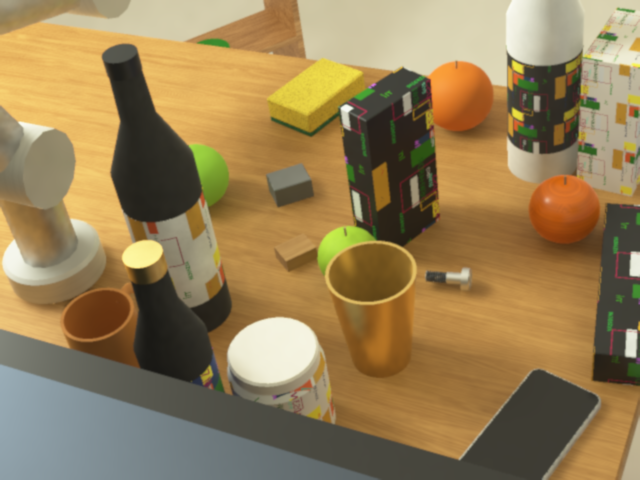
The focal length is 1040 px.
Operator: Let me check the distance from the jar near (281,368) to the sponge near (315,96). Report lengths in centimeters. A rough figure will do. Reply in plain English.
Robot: ~49 cm
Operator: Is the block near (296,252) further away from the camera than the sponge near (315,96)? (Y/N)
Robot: N
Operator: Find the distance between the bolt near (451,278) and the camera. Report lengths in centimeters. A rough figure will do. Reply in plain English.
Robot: That's 102 cm.
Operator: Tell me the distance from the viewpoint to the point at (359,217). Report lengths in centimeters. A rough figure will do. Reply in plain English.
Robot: Somewhere near 106 cm.
